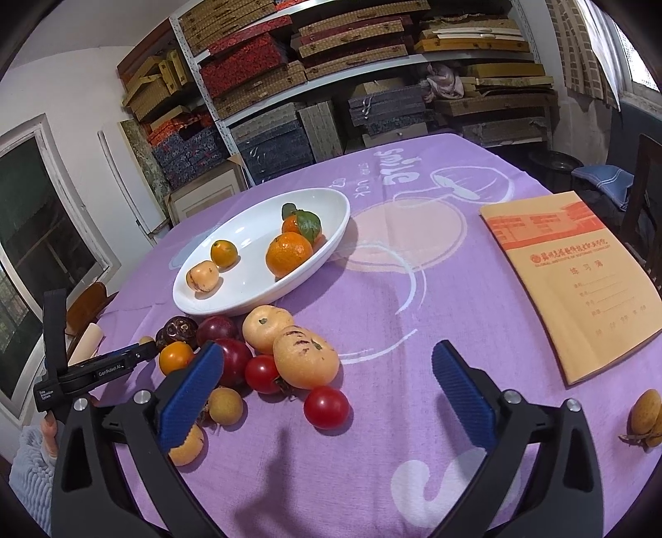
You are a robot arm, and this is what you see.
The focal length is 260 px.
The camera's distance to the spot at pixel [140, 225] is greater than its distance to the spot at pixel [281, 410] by 1.124 m.
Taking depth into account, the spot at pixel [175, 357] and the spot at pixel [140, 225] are 1.566 m apart.
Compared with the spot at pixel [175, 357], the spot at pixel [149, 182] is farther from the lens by 1.145 m.
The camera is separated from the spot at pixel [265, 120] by 1.185 m.
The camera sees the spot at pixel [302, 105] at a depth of 1.191 m.
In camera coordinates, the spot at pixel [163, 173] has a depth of 1.441 m.
